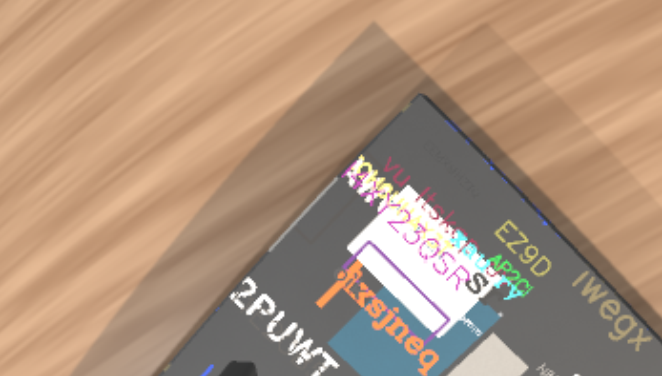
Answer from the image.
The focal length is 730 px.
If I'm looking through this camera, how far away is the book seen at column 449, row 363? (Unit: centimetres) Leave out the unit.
21.7
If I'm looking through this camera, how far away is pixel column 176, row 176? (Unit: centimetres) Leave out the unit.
26.2
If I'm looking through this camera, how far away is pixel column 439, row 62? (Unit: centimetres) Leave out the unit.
23.8
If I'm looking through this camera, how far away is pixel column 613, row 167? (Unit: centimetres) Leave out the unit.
22.9
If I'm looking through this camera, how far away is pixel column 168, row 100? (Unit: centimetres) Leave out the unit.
26.0
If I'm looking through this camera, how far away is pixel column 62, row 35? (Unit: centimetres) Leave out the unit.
26.8
